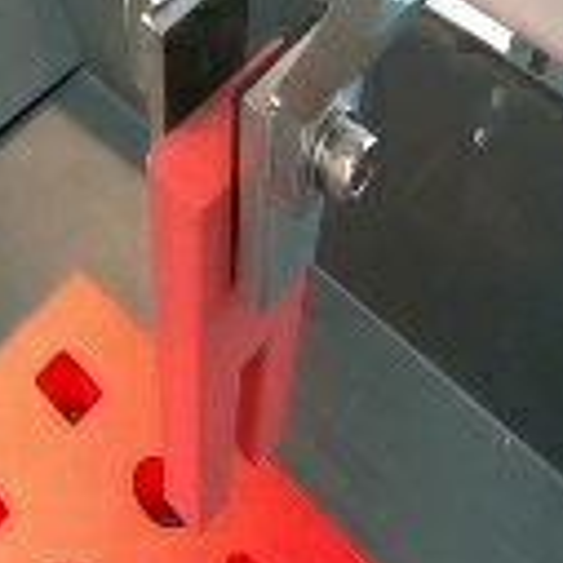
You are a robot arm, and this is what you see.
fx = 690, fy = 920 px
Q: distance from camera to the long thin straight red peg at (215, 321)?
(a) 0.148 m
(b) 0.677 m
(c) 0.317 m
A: (a) 0.148 m
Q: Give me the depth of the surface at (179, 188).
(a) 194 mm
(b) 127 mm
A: (b) 127 mm
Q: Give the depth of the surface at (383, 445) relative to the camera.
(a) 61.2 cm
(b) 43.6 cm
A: (b) 43.6 cm
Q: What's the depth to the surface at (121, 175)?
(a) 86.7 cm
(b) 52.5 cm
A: (b) 52.5 cm
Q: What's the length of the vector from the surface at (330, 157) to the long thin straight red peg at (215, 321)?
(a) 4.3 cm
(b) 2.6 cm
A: (a) 4.3 cm
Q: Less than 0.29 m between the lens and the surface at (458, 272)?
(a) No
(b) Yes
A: (a) No
